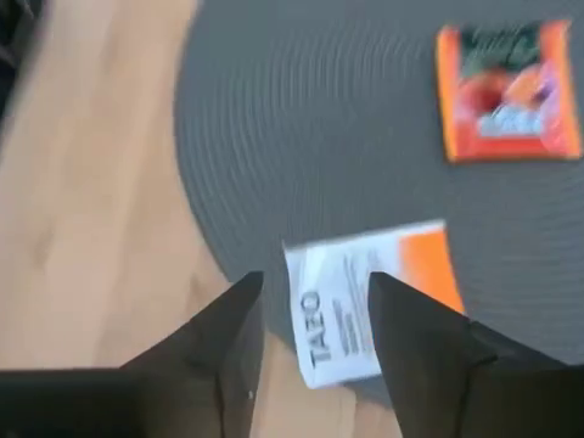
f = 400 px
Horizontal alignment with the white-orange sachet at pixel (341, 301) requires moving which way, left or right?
right

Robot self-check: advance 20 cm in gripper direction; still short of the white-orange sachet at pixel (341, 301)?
no

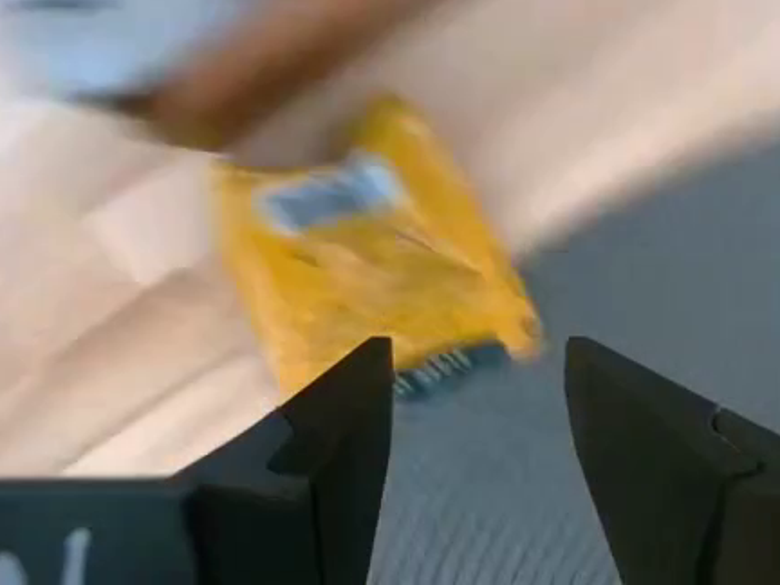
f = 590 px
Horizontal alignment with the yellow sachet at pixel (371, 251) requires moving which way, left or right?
left

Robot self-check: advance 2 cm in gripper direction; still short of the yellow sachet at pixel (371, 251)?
yes

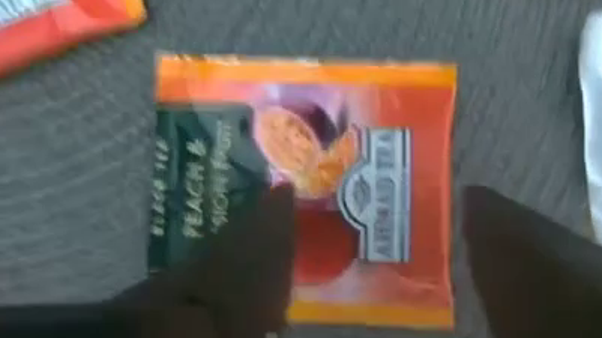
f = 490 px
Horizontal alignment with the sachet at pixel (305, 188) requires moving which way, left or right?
left

